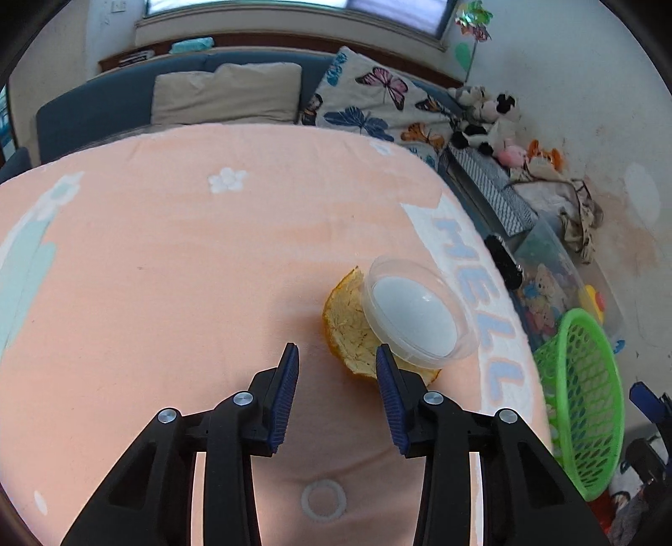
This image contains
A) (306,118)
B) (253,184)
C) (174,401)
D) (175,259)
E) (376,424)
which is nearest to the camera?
(174,401)

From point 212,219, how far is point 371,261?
13.6 centimetres

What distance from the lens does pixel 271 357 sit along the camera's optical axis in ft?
0.482

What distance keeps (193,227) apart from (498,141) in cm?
113.4

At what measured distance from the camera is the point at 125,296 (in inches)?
5.48

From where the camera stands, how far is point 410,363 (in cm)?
14.5

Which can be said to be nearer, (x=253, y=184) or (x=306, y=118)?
(x=253, y=184)

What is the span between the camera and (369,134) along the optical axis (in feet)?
2.646

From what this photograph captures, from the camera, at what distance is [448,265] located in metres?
0.230

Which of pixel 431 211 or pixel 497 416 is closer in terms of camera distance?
pixel 497 416

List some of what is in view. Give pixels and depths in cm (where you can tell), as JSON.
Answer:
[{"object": "fleecy matt peach blanket", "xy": [176, 269], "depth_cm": 16.2}, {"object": "clear glossy plastic lid", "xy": [420, 315]}, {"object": "limp peel", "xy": [350, 331], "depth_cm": 14.4}]

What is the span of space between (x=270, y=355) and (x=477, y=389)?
0.154 meters

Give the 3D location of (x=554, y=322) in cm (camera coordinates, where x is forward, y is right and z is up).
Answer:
(52.3, 61.1, -10.3)

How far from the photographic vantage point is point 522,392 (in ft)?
0.560

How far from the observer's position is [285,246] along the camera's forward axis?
19.5 cm

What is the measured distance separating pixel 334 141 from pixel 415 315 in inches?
9.90

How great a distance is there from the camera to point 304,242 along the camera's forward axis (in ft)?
0.660

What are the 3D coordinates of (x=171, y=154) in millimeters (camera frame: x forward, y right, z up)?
(233, -195, 156)
